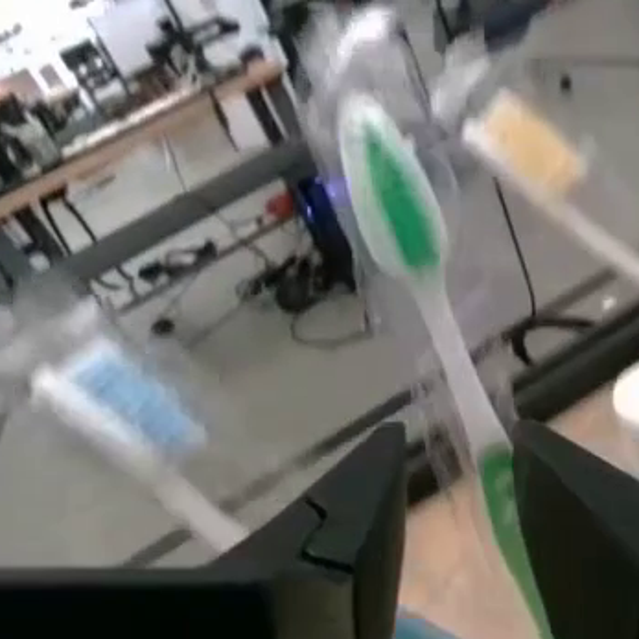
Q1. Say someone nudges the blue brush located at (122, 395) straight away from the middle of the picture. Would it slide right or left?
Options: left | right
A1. left

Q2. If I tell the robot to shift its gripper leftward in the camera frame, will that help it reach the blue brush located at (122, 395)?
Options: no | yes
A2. yes

